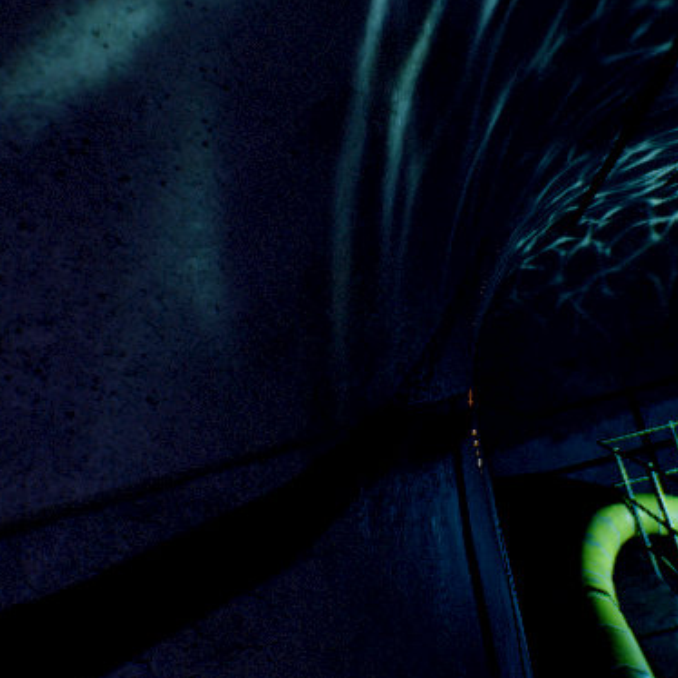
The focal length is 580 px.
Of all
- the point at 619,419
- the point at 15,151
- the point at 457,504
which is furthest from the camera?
the point at 619,419

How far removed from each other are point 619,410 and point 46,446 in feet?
28.5

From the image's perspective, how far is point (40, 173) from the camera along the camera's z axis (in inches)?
31.0

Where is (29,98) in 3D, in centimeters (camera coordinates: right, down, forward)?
(-40, -32, 76)

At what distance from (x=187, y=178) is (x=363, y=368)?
0.57 metres

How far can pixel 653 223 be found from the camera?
716 cm

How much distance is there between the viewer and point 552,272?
7.74m

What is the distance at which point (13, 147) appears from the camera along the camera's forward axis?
2.52 feet

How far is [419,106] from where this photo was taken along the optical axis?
4.24 feet

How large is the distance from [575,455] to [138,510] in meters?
8.44

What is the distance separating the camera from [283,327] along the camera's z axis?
3.52 feet

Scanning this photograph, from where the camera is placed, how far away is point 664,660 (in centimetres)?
446

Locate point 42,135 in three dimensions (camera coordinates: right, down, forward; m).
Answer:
(-0.39, -0.28, 0.78)

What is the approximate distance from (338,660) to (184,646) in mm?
320

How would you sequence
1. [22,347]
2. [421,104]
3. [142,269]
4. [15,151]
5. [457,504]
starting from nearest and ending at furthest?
1. [15,151]
2. [22,347]
3. [142,269]
4. [421,104]
5. [457,504]

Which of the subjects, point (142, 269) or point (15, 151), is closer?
point (15, 151)

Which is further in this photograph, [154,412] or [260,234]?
[260,234]

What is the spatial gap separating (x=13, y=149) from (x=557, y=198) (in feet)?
17.2

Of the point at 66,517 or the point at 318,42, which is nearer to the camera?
the point at 66,517

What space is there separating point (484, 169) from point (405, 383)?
104 centimetres

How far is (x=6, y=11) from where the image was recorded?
71 centimetres

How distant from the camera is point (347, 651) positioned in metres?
1.17

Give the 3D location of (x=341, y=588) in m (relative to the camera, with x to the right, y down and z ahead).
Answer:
(0.01, 0.46, 1.19)
